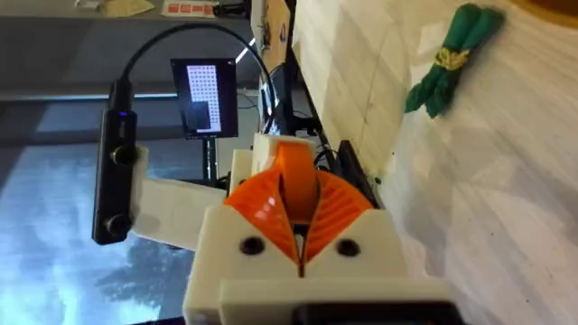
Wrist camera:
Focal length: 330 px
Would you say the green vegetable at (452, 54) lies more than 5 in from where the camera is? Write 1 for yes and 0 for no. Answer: 1
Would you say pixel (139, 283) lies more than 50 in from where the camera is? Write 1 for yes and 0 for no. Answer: 1
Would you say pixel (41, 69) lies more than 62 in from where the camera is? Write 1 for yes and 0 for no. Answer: 1
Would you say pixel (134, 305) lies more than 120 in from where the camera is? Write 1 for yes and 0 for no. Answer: 0
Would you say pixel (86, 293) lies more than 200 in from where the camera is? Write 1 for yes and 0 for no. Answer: 0
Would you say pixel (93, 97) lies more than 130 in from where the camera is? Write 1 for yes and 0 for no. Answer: 0
